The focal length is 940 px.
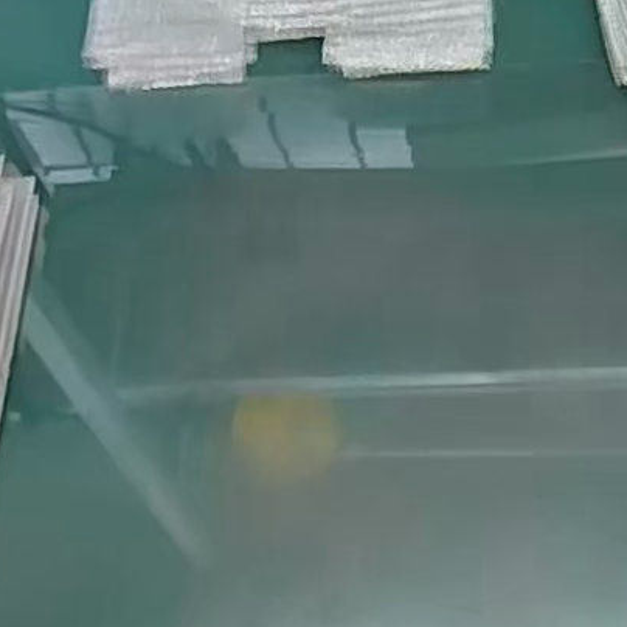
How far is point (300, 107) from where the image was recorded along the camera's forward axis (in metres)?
1.273

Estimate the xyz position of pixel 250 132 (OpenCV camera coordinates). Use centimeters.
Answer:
(-8.4, -24.4, 126.3)

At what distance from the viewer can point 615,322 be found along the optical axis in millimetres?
1081

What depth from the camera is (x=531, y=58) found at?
1.226 metres

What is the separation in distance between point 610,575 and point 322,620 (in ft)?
0.501

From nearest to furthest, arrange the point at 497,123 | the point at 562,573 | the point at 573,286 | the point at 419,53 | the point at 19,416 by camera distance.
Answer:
the point at 562,573 → the point at 419,53 → the point at 19,416 → the point at 573,286 → the point at 497,123

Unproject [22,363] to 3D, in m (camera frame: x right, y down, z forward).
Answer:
(-0.303, 0.052, 1.004)

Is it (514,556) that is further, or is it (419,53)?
(419,53)

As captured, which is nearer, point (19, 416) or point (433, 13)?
point (433, 13)

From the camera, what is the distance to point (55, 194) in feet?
3.653

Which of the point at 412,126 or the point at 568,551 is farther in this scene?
the point at 412,126

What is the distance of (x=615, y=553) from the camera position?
50.8 cm

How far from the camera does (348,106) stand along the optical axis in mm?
1279

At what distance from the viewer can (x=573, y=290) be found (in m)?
1.094

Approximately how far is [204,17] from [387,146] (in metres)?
0.676

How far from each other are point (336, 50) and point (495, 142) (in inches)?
26.59

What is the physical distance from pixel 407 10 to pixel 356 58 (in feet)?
0.168

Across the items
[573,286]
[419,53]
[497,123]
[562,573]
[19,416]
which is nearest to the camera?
[562,573]

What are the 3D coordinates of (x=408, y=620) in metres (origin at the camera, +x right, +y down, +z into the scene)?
(0.050, 0.158, 0.497)

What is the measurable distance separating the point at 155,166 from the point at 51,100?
0.623ft

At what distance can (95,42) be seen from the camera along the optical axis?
66.6cm

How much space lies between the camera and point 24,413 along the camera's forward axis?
981 mm

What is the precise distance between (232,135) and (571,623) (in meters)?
0.895
